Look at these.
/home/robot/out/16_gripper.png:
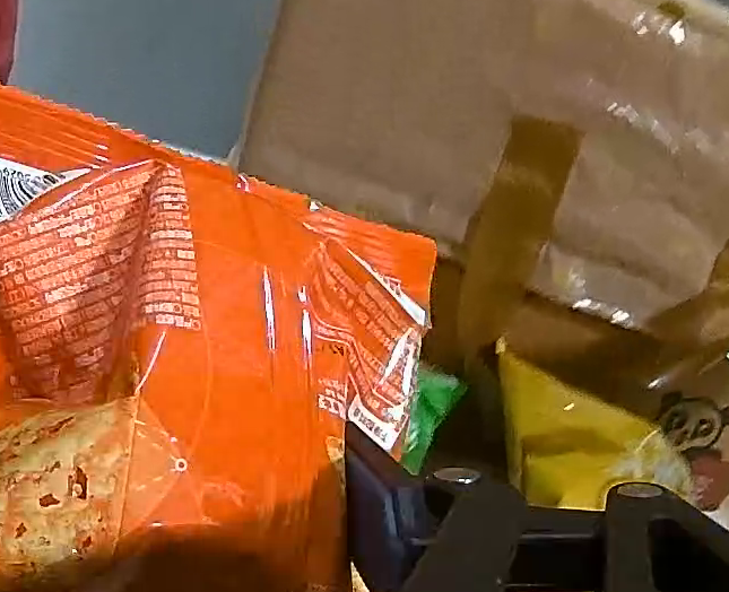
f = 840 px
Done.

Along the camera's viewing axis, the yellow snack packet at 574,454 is 12.6 inches out.
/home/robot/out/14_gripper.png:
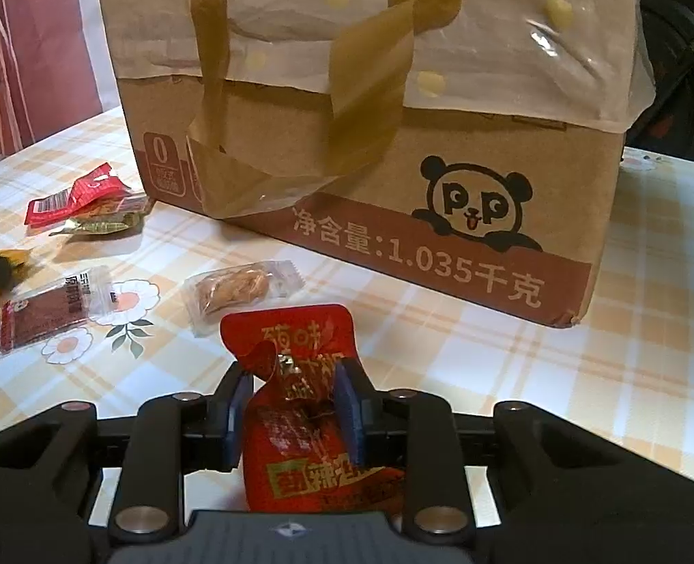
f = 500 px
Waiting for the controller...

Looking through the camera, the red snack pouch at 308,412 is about 4.9 inches away.
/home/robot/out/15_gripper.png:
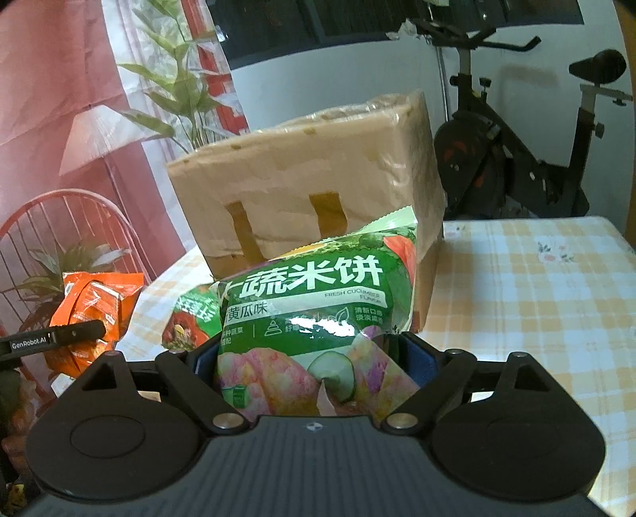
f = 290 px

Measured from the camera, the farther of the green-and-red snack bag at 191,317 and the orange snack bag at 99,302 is the green-and-red snack bag.
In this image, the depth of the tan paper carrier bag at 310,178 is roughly 9.5 inches.
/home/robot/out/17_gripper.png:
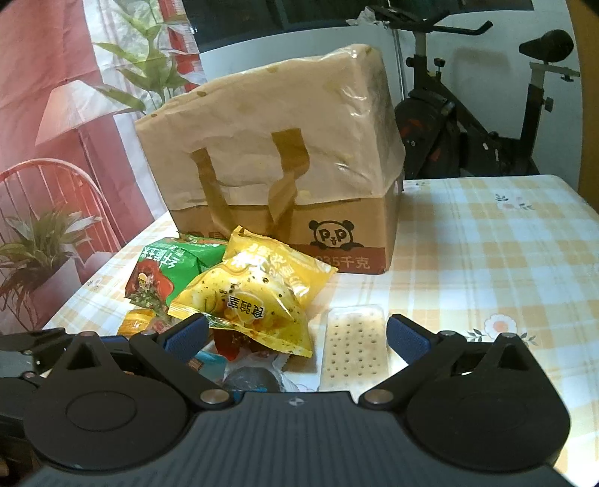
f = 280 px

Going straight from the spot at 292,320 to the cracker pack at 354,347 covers 2.1 inches.
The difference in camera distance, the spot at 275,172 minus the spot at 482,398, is 8.2 inches.
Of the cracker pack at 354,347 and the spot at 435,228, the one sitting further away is the spot at 435,228.
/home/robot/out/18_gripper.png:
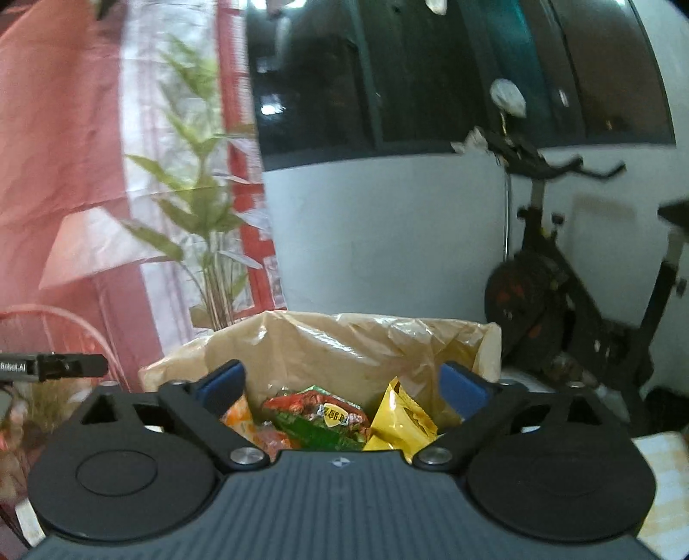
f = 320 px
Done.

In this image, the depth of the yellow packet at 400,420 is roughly 9.2 inches.
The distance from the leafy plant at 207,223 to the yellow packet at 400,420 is 24.6 inches.
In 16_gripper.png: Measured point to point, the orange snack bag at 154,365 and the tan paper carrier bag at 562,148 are 9.1 inches apart.
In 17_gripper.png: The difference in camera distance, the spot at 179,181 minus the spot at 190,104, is 3.0 inches.
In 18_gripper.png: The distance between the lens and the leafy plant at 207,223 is 27.0 inches.
